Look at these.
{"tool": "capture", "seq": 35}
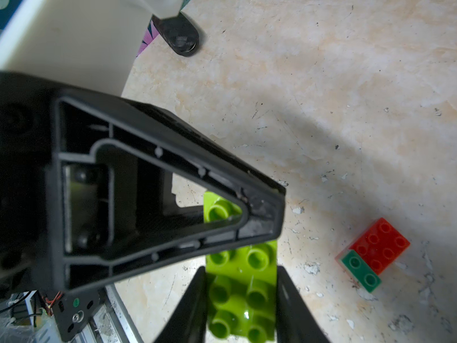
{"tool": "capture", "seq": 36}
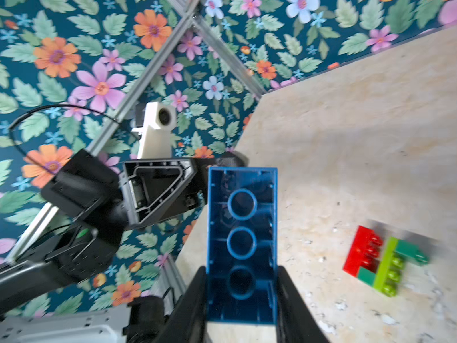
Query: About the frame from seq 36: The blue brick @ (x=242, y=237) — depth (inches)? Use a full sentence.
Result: Measured from the camera, the blue brick @ (x=242, y=237) is 3.7 in away.
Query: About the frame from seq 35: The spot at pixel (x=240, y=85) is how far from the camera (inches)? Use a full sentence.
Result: The spot at pixel (x=240, y=85) appears at a camera distance of 13.2 in.
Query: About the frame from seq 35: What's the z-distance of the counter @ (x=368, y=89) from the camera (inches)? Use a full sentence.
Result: The distance between the lens and the counter @ (x=368, y=89) is 10.3 in.
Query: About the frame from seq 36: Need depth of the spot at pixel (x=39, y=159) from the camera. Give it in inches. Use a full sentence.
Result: The distance from the camera to the spot at pixel (x=39, y=159) is 22.3 in.
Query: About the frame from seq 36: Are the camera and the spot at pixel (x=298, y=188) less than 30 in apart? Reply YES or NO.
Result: YES
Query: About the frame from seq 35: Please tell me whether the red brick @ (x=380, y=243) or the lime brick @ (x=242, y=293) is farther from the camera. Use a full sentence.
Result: Measured from the camera, the farther of the red brick @ (x=380, y=243) and the lime brick @ (x=242, y=293) is the red brick.
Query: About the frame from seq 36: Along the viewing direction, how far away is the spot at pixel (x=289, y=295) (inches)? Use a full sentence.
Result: The image puts the spot at pixel (x=289, y=295) at a depth of 2.9 in.
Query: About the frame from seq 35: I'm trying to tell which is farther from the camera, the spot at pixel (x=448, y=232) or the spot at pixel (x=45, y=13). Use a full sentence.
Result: From the camera's viewpoint, the farther of the spot at pixel (x=448, y=232) and the spot at pixel (x=45, y=13) is the spot at pixel (x=448, y=232).
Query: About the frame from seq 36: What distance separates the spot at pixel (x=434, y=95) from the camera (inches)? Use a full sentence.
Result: Seen from the camera, the spot at pixel (x=434, y=95) lies at a depth of 11.7 in.
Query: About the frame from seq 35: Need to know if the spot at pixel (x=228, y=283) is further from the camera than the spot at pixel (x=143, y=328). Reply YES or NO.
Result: NO
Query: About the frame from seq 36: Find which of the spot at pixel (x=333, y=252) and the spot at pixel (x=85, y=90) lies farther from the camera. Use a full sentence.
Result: Comparing the spot at pixel (x=333, y=252) with the spot at pixel (x=85, y=90), the object at greater depth is the spot at pixel (x=85, y=90).
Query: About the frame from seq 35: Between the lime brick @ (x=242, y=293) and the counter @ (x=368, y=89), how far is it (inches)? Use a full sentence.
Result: The 3D distance between the counter @ (x=368, y=89) and the lime brick @ (x=242, y=293) comes to 12.0 in.
